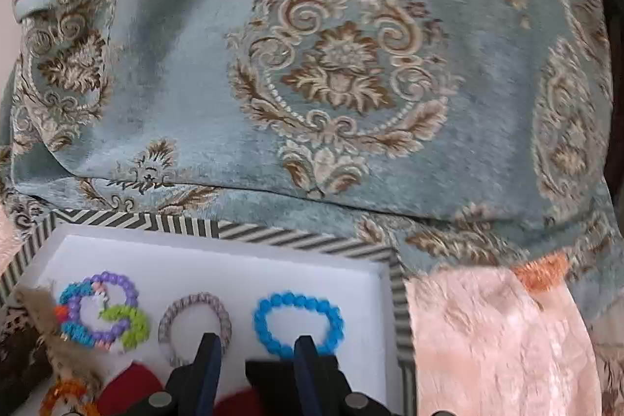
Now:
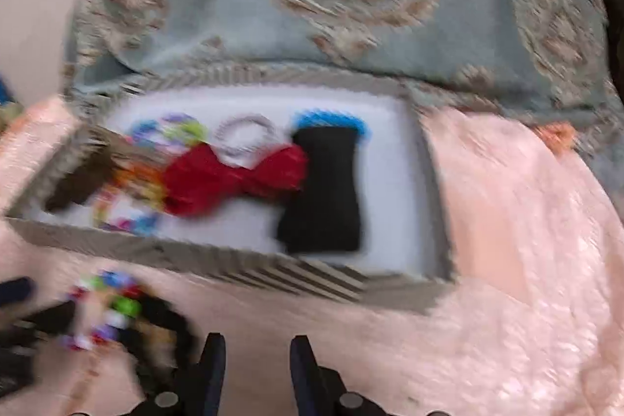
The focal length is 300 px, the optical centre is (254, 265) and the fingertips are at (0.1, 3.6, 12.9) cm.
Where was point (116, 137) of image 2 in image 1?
[46, 309]
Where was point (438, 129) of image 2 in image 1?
[424, 302]
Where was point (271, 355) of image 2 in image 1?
out of view
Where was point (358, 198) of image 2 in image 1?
out of view
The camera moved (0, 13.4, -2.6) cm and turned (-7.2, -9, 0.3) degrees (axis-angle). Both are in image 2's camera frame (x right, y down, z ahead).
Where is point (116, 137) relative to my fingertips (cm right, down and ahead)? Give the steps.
In image 1: (46, 309)
Lens distortion: too large to triangulate
Depth ≈ 23.1 cm
Right of the camera ≈ -12.3 cm
Down from the camera ≈ -11.5 cm
From the fingertips = (right, down, depth) − fingertips = (-12.3, -11.5, 23.1) − (0.1, 3.6, 12.9) = (-12.4, -15.1, 10.2) cm
Between the fingers? no
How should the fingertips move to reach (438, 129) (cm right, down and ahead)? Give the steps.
In image 1: (424, 302)
Lens distortion: too large to triangulate
Depth ≈ 22.6 cm
Right of the camera ≈ 17.7 cm
Down from the camera ≈ -13.1 cm
From the fingertips = (right, down, depth) − fingertips = (17.7, -13.1, 22.6) − (0.1, 3.6, 12.9) = (17.6, -16.7, 9.7) cm
Between the fingers? no
